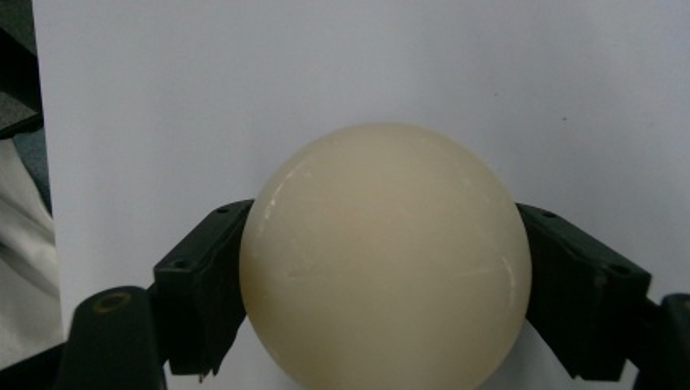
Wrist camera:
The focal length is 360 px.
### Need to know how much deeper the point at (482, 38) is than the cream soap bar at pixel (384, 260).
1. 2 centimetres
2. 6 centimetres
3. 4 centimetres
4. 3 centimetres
3

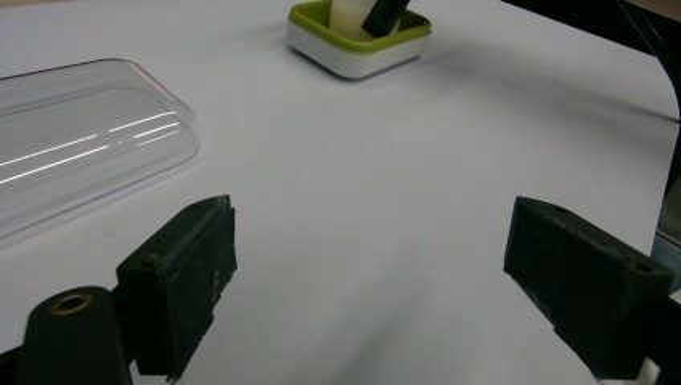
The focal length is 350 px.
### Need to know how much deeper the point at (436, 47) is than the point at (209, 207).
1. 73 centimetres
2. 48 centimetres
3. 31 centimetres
3

